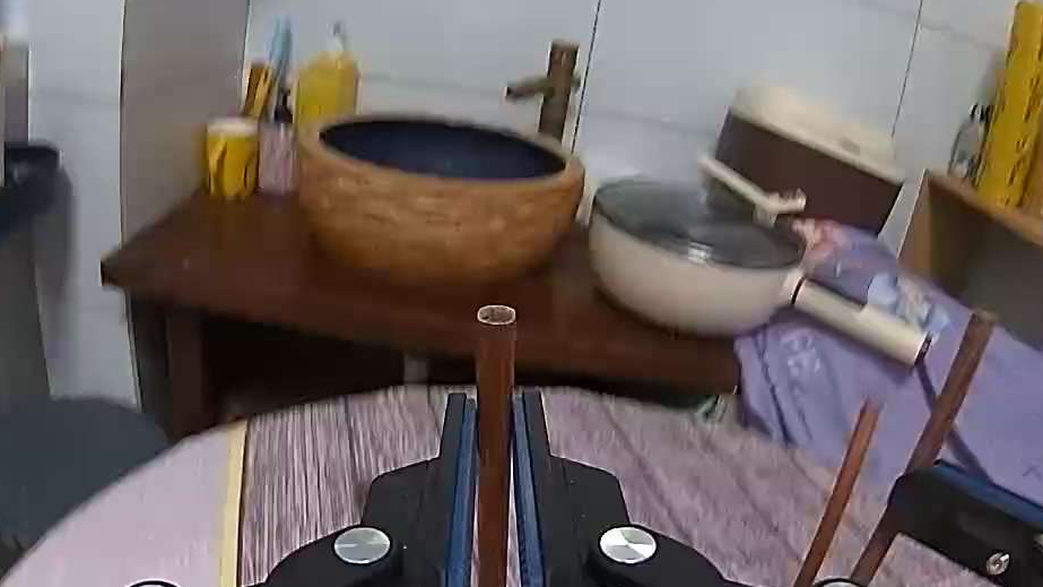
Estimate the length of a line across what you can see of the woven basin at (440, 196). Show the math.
True span ≈ 35.3 cm
Edges: (293, 186), (573, 223)
Span in pixels = √((573 - 293)² + (223 - 186)²) = 282 px
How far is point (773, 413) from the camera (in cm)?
75.0
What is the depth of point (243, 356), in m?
0.940
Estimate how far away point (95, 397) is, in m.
0.899
